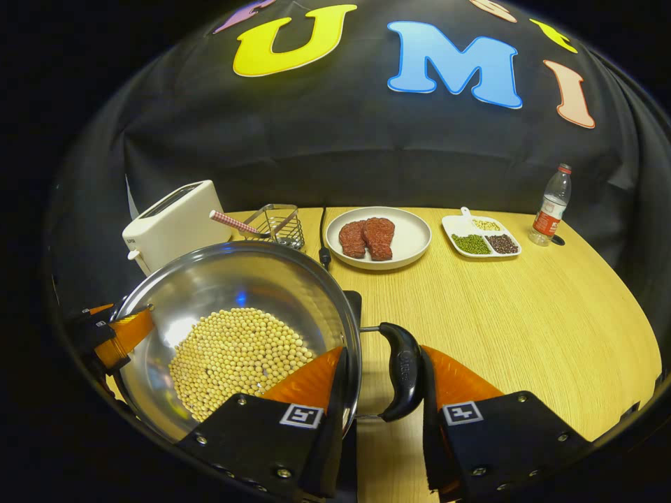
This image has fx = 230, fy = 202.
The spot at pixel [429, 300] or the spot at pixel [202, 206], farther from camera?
The spot at pixel [202, 206].

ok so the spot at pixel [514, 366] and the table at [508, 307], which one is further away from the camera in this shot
The table at [508, 307].

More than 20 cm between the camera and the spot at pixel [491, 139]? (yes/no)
Yes.

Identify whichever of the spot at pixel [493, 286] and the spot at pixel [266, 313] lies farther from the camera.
The spot at pixel [493, 286].

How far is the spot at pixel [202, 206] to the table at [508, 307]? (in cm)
57.8 cm.

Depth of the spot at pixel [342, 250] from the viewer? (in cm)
40.5 cm.

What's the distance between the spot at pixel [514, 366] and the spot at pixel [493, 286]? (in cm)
16.4 cm.

